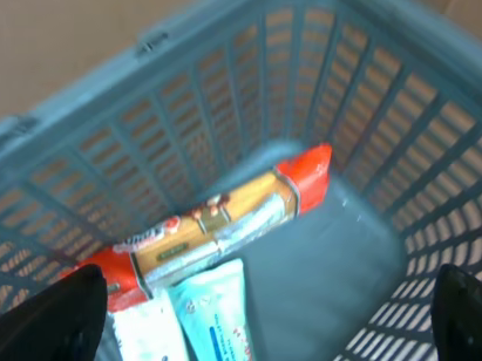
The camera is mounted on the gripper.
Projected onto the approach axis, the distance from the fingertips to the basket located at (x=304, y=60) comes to 30.1 cm.
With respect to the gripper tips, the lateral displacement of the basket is 4.0 cm to the right.
